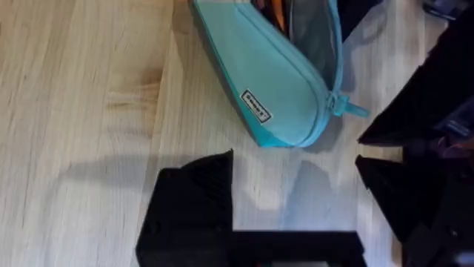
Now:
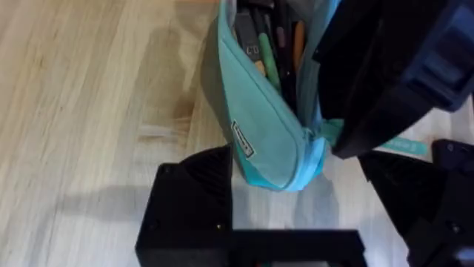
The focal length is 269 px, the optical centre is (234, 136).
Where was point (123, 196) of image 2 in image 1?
[94, 162]
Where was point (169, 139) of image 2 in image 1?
[137, 106]
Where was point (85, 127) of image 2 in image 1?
[51, 96]
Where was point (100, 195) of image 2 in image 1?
[71, 162]
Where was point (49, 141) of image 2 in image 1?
[15, 110]
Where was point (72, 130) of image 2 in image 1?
[39, 99]
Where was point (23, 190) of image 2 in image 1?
out of view
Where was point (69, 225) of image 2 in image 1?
[42, 191]
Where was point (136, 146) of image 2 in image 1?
[104, 114]
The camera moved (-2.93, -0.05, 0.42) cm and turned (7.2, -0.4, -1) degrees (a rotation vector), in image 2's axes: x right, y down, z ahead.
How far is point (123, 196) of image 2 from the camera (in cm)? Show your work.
In image 1: (94, 162)
Lens distortion: small
Corrected for the turn = (94, 162) rotated by (-7.2, 0.4, 1) degrees = (93, 194)
Disparity in x = 93 - 123 = -30 px
Pixels from centre = 93 - 234 = -141 px
Depth = (focal length × move right - pixels from centre × move ahead) / disparity = (269 × (-2.93) - (-141) × 0.42) / (-30) = (-788.17 - (-59.22)) / (-30) = -728.95 / (-30) = 24.3 cm
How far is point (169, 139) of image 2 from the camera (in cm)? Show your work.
In image 1: (137, 106)
Lens distortion: small
Corrected for the turn = (137, 106) rotated by (-7.2, 0.4, 1) degrees = (140, 138)
Disparity in x = 140 - 169 = -29 px
Pixels from centre = 140 - 234 = -94 px
Depth = (focal length × move right - pixels from centre × move ahead) / disparity = (269 × (-2.93) - (-94) × 0.42) / (-29) = (-788.17 - (-39.48)) / (-29) = -748.69 / (-29) = 25.8 cm
